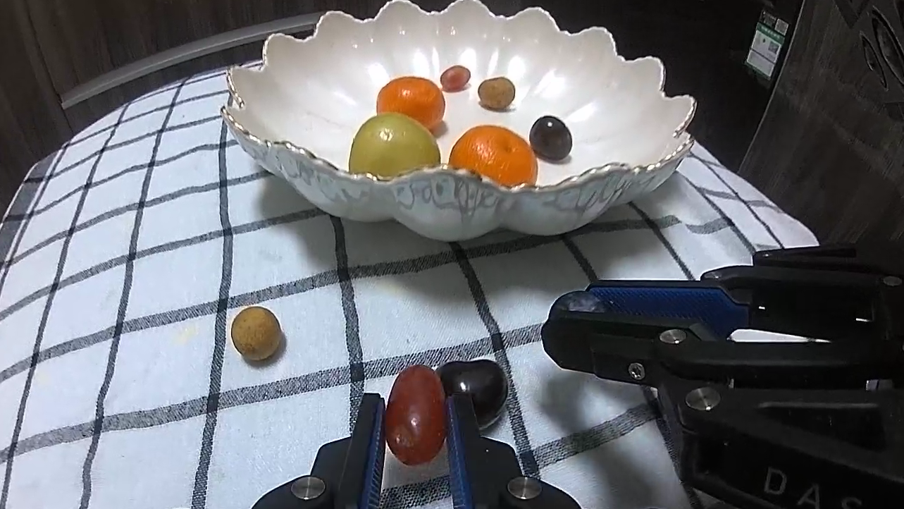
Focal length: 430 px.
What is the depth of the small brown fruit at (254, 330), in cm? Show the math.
Actual size ~ 2.3 cm
Edge pixels: (243, 308), (267, 357)
Apparent size = sqrt((267 - 243)**2 + (357 - 308)**2) = 55 px
Distance = focal length * actual size / apparent size = 430 * 2.3 / 55 = 18.0 cm
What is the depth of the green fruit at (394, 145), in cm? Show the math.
Actual size ~ 4.3 cm
Edge pixels: (353, 140), (440, 152)
Apparent size = sqrt((440 - 353)**2 + (152 - 140)**2) = 88 px
Distance = focal length * actual size / apparent size = 430 * 4.3 / 88 = 21.0 cm
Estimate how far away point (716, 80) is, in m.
0.433
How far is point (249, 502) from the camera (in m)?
0.137
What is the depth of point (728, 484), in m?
0.053
